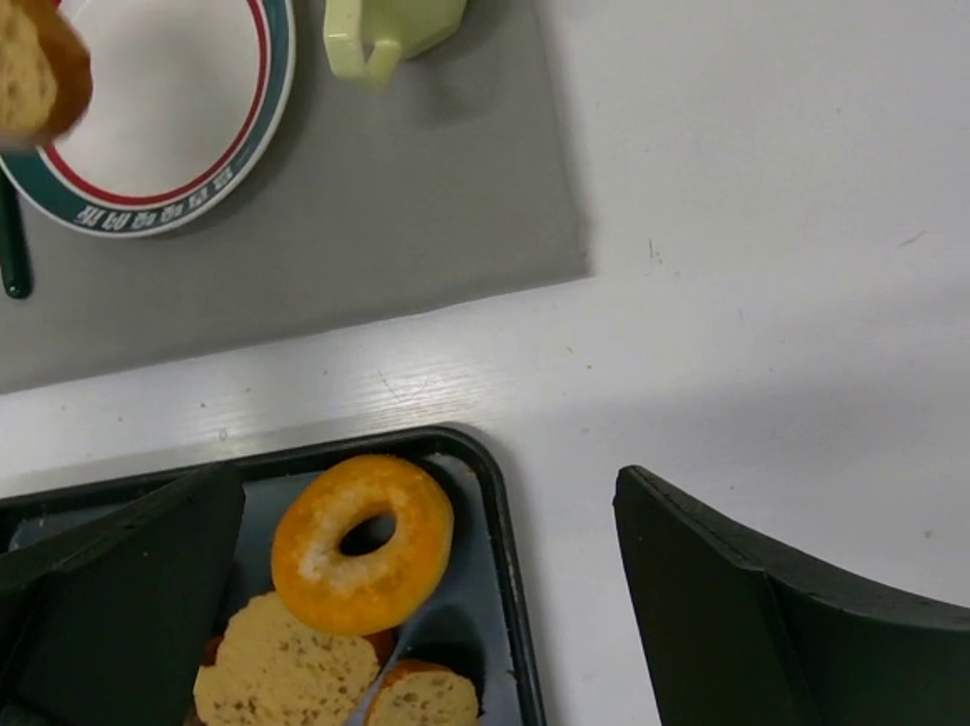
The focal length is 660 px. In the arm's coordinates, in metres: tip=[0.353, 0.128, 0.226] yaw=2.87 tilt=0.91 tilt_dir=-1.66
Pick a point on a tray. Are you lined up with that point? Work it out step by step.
Tray: at (471, 626)
Where the gripper would land, going straight down: (529, 438)
Error right in the image ≈ -0.032 m
Error up in the image ≈ -0.102 m
Image right, in the arm's axes = (cos(yaw), sin(yaw)) = (cos(2.87), sin(2.87)) = (-0.963, 0.268)
Image up, in the arm's axes = (-sin(yaw), cos(yaw)) = (-0.268, -0.963)
Move = error right × image right + error up × image up = -0.032 × (-0.963, 0.268) + (-0.102) × (-0.268, -0.963) = (0.058, 0.090) m
New position = tip + move = (0.353, 0.128) + (0.058, 0.090) = (0.411, 0.218) m
Length of the move = √(0.058² + 0.090²) = 0.107 m
Lined up (within 0.02 m)? 0.107 ≥ 0.02, so no
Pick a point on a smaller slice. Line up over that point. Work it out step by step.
Smaller slice: at (423, 718)
Where the gripper would land, going straight down: (529, 438)
Error right in the image ≈ -0.051 m
Error up in the image ≈ -0.142 m
Image right, in the arm's axes = (cos(yaw), sin(yaw)) = (cos(2.87), sin(2.87)) = (-0.963, 0.268)
Image up, in the arm's axes = (-sin(yaw), cos(yaw)) = (-0.268, -0.963)
Move = error right × image right + error up × image up = -0.051 × (-0.963, 0.268) + (-0.142) × (-0.268, -0.963) = (0.087, 0.123) m
New position = tip + move = (0.353, 0.128) + (0.087, 0.123) = (0.440, 0.251) m
Length of the move = √(0.087² + 0.123²) = 0.151 m
Lined up before moving (within 0.02 m)? 0.151 ≥ 0.02, so no
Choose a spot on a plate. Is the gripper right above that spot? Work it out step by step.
Plate: at (192, 74)
Where the gripper would land, going straight down: (529, 438)
Error right in the image ≈ -0.190 m
Error up in the image ≈ 0.210 m
Image right, in the arm's axes = (cos(yaw), sin(yaw)) = (cos(2.87), sin(2.87)) = (-0.963, 0.268)
Image up, in the arm's axes = (-sin(yaw), cos(yaw)) = (-0.268, -0.963)
Move = error right × image right + error up × image up = -0.190 × (-0.963, 0.268) + 0.210 × (-0.268, -0.963) = (0.127, -0.253) m
New position = tip + move = (0.353, 0.128) + (0.127, -0.253) = (0.480, -0.125) m
Length of the move = √(0.127² + (-0.253)²) = 0.283 m
Lined up (within 0.02 m)? 0.283 ≥ 0.02, so no
